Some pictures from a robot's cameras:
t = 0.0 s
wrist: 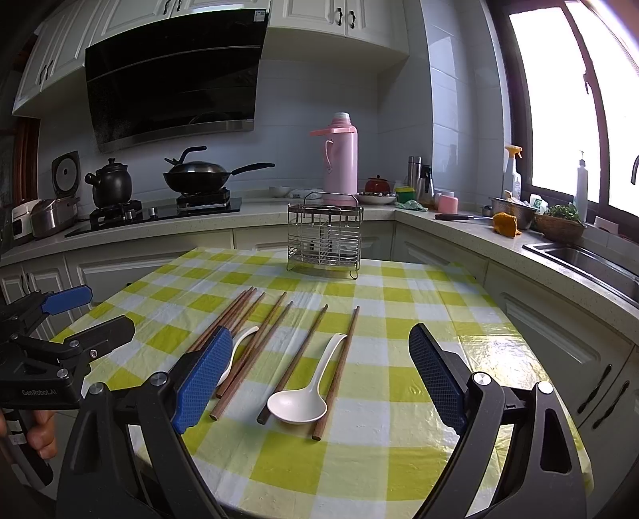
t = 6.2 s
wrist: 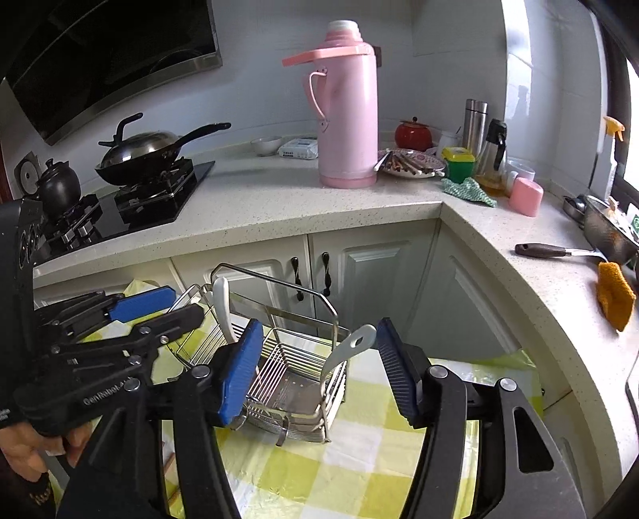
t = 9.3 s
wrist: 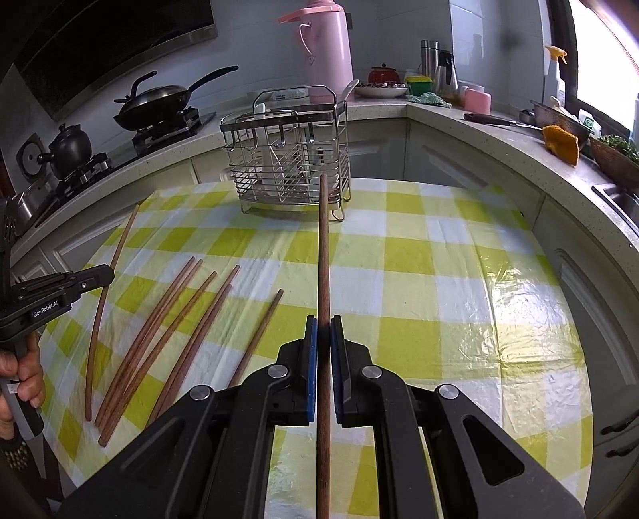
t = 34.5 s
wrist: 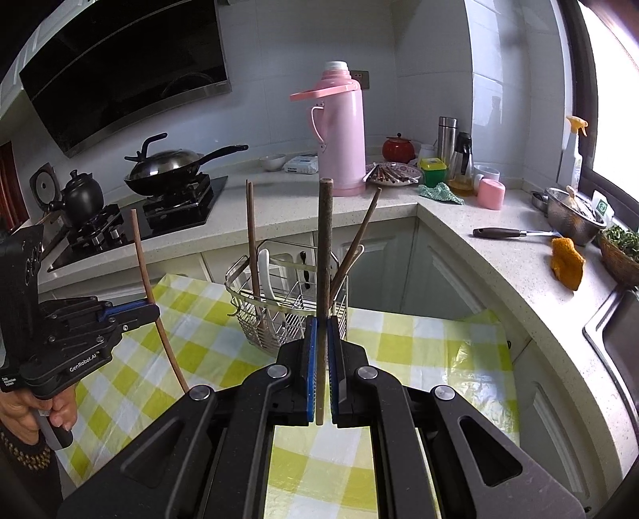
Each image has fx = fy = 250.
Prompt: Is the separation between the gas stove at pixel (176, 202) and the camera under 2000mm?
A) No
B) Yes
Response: B

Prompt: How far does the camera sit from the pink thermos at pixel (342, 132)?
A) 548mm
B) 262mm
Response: A

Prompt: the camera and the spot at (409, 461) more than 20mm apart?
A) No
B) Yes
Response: B

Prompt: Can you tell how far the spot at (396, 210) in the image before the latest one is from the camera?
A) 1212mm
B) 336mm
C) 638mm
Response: B

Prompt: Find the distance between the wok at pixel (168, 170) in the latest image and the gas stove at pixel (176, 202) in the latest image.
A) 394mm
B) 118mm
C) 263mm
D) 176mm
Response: B

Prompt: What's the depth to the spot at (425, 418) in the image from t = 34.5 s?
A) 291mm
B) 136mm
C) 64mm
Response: C

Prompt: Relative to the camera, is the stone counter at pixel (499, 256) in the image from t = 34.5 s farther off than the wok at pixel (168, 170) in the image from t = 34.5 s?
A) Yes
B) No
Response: B

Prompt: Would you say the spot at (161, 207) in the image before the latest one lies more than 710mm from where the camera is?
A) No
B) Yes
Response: A

